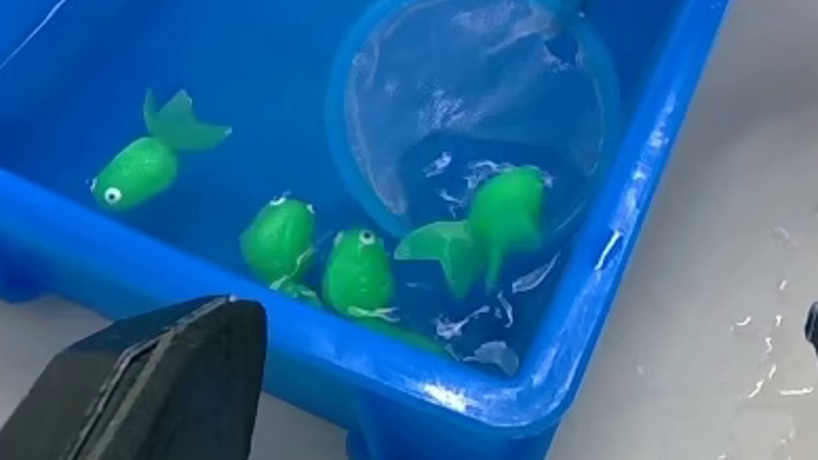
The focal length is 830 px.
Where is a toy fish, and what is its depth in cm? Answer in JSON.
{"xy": [277, 239], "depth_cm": 20.1}
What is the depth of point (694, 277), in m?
0.237
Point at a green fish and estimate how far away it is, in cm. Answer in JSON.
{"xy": [142, 169], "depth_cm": 20.7}
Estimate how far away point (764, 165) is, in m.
0.263
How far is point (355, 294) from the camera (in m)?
0.197
